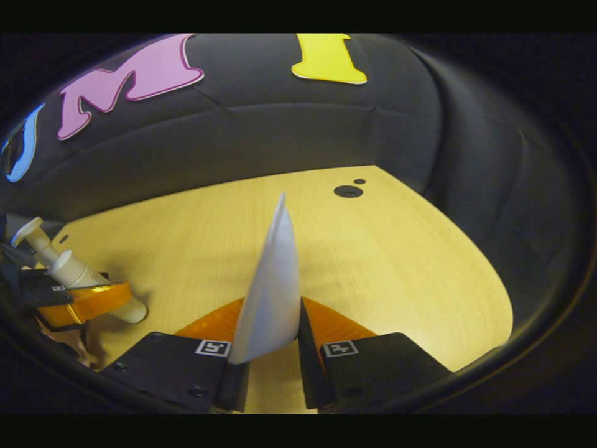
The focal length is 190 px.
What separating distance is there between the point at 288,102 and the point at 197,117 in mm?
186

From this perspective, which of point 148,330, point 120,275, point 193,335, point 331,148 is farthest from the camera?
point 331,148

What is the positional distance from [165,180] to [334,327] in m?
0.477

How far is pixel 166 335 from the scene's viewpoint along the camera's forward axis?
0.187 ft

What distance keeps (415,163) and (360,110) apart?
0.941 ft

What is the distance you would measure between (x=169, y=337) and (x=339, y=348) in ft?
0.270

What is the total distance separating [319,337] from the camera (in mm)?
83

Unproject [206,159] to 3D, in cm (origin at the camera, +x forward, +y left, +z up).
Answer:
(35.9, 19.8, 16.9)

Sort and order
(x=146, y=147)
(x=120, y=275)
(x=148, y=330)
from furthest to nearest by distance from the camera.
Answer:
1. (x=146, y=147)
2. (x=120, y=275)
3. (x=148, y=330)

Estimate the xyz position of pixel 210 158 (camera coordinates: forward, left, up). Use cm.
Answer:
(36.1, 18.8, 17.1)

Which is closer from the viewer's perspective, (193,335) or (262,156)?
(193,335)

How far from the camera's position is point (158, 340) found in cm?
5.1

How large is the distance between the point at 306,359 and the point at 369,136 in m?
0.499

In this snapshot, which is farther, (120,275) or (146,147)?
(146,147)

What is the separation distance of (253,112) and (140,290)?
0.413 meters

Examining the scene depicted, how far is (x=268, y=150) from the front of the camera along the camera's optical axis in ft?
1.273

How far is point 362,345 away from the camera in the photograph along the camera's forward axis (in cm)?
6.6

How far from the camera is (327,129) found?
0.372 m

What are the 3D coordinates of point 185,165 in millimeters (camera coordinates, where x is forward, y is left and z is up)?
(351, 251, 161)

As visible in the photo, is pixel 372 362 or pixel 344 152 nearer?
pixel 372 362

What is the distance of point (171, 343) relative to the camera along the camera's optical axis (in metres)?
0.052

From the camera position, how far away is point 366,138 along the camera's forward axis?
40.1cm

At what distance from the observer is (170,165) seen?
33.6cm
